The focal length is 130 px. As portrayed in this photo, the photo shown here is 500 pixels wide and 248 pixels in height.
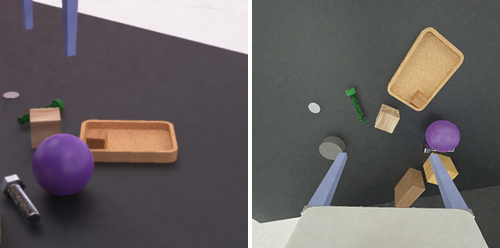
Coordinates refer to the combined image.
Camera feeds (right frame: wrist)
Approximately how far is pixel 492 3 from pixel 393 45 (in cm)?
13.3

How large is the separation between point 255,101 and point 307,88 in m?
0.106

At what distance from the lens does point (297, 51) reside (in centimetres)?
21.4

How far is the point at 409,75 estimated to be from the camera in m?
0.209

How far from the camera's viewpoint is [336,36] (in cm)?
19.7

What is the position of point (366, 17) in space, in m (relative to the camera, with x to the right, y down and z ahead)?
(-0.012, -0.143, 0.181)

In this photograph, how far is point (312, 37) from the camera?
0.661 ft

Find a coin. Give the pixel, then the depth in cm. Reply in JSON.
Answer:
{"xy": [314, 108], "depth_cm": 25.8}

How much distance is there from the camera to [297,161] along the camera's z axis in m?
0.338

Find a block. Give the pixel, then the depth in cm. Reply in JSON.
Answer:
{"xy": [387, 119], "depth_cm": 21.9}

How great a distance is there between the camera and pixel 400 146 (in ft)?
0.939

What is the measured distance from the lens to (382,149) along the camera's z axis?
29.4 cm

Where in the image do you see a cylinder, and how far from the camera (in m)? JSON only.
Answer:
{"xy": [331, 147], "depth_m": 0.278}

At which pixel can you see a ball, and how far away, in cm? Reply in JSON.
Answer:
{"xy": [442, 135], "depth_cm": 20.3}

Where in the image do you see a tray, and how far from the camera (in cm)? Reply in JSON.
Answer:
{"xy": [425, 68], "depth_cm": 20.0}

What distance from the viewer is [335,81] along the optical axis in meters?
0.230

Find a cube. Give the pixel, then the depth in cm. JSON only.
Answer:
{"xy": [418, 99], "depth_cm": 20.6}

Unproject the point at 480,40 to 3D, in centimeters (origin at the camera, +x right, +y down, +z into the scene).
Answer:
(14.9, -11.8, 17.6)
